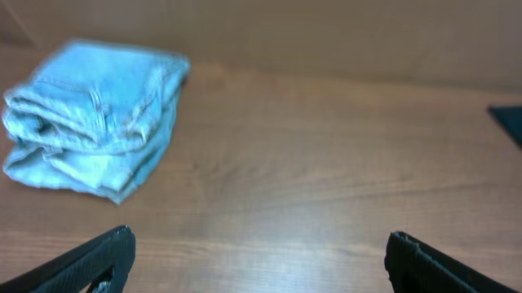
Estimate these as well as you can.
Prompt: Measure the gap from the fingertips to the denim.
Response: 42.3 cm

